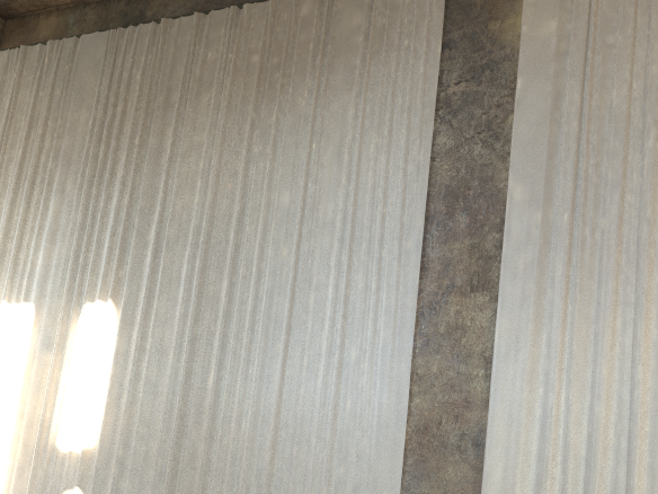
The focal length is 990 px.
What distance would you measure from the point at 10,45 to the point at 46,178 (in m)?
2.94

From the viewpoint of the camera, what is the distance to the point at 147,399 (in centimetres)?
1232

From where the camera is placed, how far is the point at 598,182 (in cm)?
1091

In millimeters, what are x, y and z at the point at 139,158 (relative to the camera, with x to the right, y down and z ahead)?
(-2653, -1233, 13779)

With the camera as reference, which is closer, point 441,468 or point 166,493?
point 441,468

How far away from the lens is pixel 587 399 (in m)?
10.2

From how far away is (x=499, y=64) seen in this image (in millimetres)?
12067

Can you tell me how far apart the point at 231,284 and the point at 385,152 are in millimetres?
2500

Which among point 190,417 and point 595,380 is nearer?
point 595,380

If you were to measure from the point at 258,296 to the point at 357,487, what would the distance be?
2.75m

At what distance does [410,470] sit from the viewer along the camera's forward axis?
10.8m

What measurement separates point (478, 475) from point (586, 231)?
281 cm

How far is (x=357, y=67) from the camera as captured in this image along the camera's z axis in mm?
12720

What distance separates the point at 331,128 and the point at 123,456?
489 cm

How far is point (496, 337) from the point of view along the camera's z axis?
10.7 meters

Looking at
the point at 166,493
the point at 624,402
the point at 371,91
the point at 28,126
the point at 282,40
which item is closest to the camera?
the point at 624,402

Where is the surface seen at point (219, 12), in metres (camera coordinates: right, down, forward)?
(-1.55, -3.26, 14.03)

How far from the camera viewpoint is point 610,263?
1049 cm

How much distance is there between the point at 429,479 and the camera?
10676 mm

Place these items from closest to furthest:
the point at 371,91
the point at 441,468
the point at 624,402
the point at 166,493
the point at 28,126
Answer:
1. the point at 624,402
2. the point at 441,468
3. the point at 166,493
4. the point at 371,91
5. the point at 28,126

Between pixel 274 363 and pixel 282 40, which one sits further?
pixel 282 40

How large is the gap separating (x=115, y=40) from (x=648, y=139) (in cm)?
786

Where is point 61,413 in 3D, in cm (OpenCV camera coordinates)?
(-357, 221, 1288)
